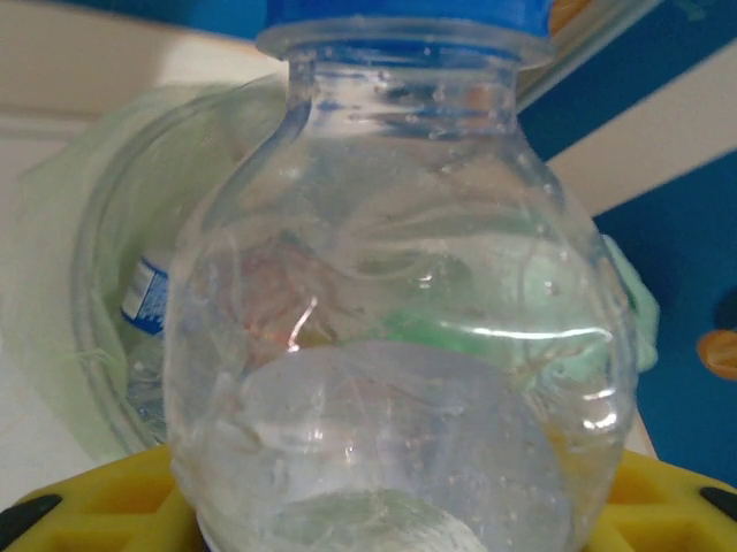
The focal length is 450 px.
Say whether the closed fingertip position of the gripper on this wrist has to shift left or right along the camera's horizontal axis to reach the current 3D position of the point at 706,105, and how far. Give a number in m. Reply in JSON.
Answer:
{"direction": "right", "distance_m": 0.402}

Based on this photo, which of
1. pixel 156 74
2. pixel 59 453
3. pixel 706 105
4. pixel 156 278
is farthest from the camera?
pixel 706 105

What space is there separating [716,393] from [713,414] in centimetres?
2.8

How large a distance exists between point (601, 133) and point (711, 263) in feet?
0.733

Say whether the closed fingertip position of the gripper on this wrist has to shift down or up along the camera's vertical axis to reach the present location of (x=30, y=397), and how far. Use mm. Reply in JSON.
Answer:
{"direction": "down", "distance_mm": 68}

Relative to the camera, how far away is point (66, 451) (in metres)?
0.378

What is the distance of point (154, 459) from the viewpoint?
0.244 feet

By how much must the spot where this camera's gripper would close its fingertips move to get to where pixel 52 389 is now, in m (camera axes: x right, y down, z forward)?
(-0.276, 0.064, 0.294)

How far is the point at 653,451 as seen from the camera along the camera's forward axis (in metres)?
0.626

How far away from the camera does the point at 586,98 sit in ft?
2.116

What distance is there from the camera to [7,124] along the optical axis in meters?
0.439

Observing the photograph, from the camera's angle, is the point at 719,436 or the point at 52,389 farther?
the point at 719,436

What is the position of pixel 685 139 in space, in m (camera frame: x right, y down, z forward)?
(0.394, -0.169, 0.557)

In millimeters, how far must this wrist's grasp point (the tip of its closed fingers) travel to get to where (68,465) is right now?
400

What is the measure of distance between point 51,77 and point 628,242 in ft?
2.343

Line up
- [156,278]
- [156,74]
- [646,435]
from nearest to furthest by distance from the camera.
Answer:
1. [156,278]
2. [156,74]
3. [646,435]

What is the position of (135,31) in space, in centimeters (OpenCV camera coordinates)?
(-22.4, -23.4, 42.9)

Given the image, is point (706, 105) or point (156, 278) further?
point (706, 105)

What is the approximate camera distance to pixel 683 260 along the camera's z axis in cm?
57.3

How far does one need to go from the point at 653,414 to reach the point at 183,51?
742mm

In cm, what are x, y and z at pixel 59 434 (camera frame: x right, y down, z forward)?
(-26.3, 13.5, 38.0)

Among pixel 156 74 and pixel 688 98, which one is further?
pixel 688 98

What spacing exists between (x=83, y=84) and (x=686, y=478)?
0.574 m

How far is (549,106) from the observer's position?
0.689 m

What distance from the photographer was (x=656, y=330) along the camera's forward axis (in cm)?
60.6

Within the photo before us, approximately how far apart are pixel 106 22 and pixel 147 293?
0.955 feet

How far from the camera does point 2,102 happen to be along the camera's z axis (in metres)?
0.445
